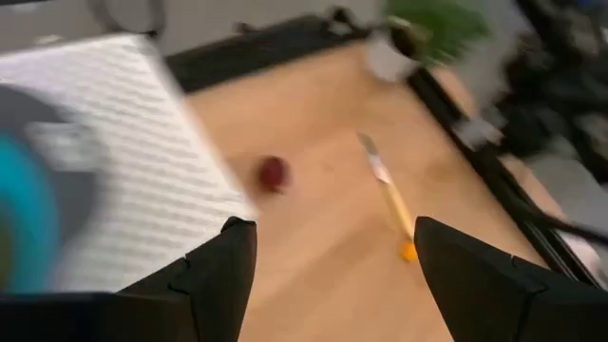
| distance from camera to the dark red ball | 41.6cm |
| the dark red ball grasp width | 4.2cm |
